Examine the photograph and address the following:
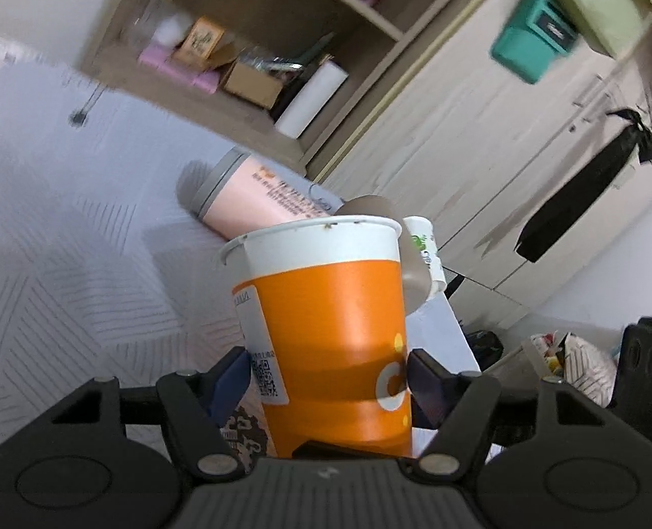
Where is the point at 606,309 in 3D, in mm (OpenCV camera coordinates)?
(1065, 169, 1132)

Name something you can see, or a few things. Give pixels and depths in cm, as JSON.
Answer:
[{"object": "orange paper cup", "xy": [332, 340], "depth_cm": 12.4}]

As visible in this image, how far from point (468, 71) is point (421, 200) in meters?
0.309

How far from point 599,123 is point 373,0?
63.7 centimetres

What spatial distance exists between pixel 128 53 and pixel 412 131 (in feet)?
1.929

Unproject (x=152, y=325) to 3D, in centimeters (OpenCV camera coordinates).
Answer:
(-9.9, 3.5, 19.8)

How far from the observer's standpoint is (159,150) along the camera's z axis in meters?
0.308

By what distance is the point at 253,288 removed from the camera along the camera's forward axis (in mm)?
131

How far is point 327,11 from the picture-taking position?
762 millimetres

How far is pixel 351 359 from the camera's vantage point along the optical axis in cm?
12.5

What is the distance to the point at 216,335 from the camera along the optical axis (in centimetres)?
22.5

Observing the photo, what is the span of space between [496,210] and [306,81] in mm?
556

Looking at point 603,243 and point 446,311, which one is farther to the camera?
point 603,243

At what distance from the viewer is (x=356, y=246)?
127 millimetres

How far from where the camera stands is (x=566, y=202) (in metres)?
0.762

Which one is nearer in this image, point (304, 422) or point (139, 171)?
point (304, 422)

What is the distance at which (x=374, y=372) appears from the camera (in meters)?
0.127

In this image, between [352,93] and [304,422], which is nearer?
[304,422]
